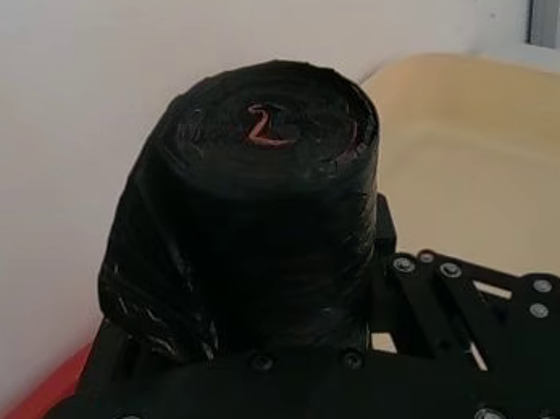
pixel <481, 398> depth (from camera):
0.12 m.
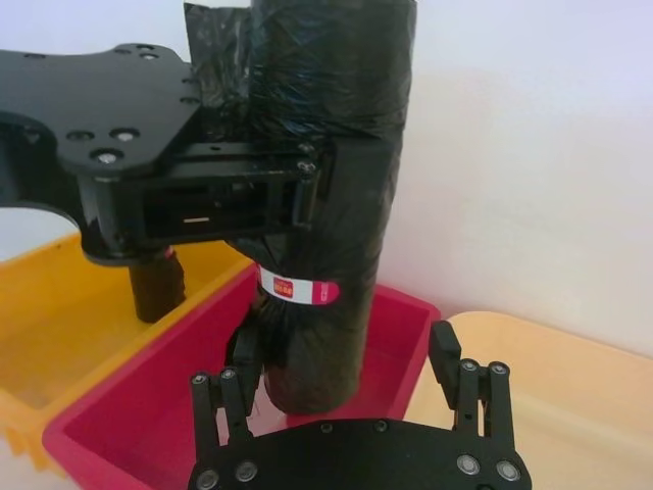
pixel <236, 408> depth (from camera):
0.13 m.
